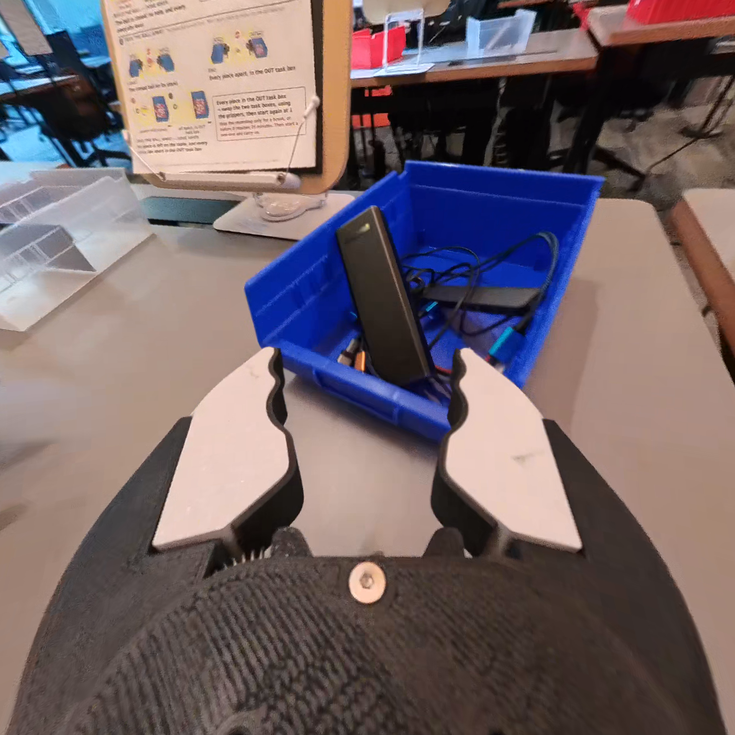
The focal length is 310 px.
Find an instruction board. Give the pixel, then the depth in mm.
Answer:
(222, 79), 372 mm

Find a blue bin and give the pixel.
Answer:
(497, 199)

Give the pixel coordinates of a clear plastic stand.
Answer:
[282,205]

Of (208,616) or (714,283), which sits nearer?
(208,616)

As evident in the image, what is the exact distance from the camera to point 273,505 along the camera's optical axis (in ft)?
0.22

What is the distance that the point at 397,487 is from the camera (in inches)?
9.14

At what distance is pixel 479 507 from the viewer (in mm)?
65

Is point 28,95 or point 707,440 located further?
point 28,95

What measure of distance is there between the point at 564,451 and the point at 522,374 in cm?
9.3

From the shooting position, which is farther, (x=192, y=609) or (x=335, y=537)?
(x=335, y=537)

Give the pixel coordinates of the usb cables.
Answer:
(469, 270)

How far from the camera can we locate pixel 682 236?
40.2 centimetres

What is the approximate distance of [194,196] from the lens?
2.156 feet

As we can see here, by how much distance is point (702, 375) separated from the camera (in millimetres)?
265

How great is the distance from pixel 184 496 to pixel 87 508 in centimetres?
26.9

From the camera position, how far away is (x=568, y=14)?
1.75 m

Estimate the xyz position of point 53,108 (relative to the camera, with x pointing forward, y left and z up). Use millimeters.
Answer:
(2448, 2496, 2059)

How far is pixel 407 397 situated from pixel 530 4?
286.3 cm

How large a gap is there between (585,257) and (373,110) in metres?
1.50

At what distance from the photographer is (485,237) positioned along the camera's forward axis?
15.17 inches

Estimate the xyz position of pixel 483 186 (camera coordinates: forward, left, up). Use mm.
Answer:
(352, -133, 207)
